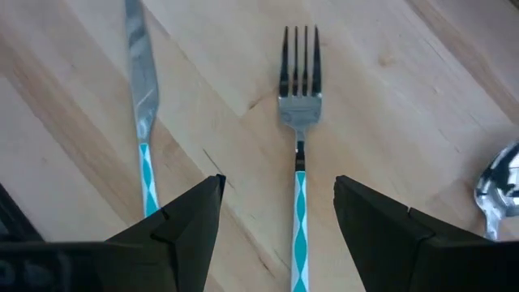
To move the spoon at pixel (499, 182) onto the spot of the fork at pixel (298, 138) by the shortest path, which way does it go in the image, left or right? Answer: left
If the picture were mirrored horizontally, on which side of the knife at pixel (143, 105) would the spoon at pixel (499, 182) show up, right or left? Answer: left
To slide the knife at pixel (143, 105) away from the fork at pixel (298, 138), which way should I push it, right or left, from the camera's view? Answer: left
